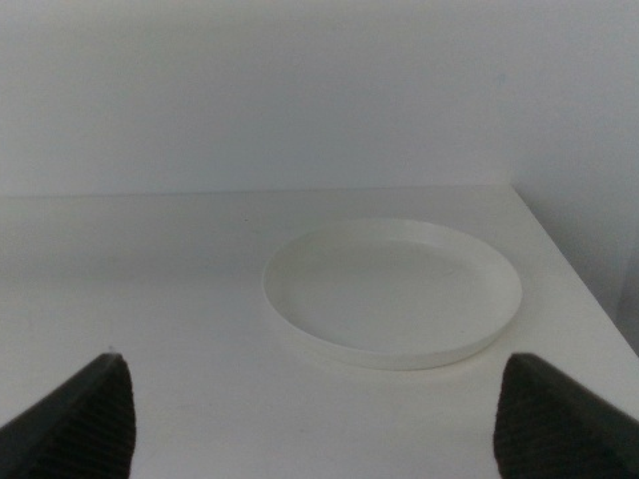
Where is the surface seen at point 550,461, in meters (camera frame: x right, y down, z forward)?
(0.037, 0.036, 0.100)

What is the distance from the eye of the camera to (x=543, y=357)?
40.2cm

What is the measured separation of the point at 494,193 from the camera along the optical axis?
63.6 centimetres

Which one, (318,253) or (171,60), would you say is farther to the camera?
(171,60)

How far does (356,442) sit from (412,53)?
387 millimetres

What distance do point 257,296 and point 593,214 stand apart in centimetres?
40.7

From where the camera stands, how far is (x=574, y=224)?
67.9cm

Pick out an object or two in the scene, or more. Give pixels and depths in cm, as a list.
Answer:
- white bowl [393,290]: 46.7 cm

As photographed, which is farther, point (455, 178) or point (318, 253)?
point (455, 178)

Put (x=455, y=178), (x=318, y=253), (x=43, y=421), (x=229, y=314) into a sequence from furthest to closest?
(x=455, y=178) > (x=318, y=253) > (x=229, y=314) > (x=43, y=421)

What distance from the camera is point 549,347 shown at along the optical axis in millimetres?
410

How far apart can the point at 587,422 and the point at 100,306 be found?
0.417 meters

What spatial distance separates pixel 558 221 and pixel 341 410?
42.1cm

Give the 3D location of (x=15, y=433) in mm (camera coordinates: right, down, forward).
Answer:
(-43, 27, 83)

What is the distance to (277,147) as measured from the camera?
24.74 inches

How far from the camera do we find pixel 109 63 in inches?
22.89

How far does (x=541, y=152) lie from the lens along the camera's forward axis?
63.7cm

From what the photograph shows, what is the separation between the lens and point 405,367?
0.388 m
